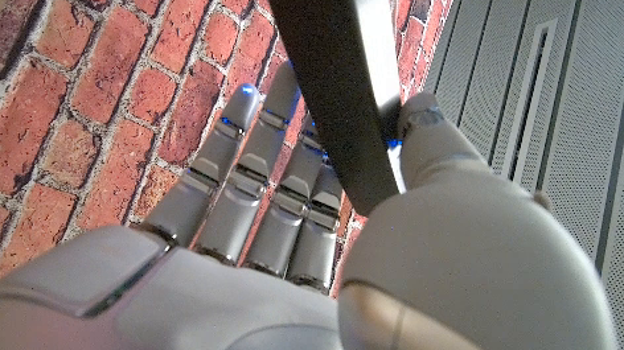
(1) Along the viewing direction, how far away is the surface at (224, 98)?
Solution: 57 cm
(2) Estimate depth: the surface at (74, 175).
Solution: 43 cm
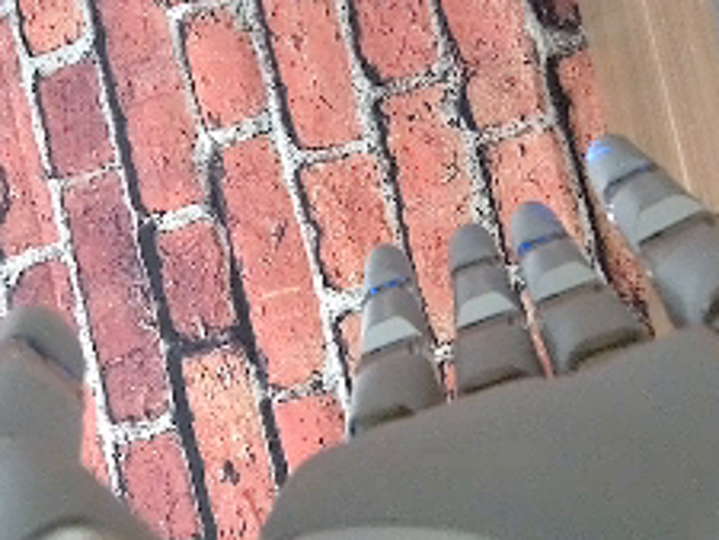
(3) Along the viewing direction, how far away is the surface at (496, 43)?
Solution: 52 cm
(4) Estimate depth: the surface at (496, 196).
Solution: 53 cm
